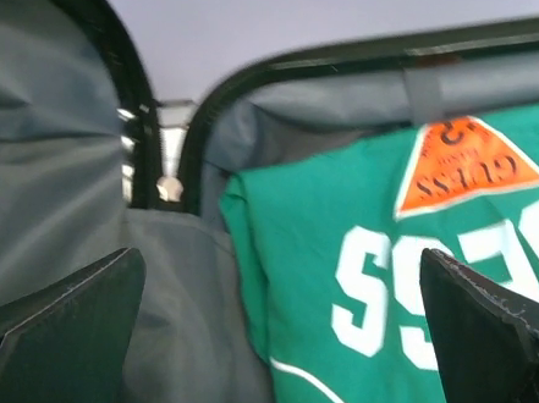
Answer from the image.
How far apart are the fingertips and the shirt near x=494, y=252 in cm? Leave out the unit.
18.9
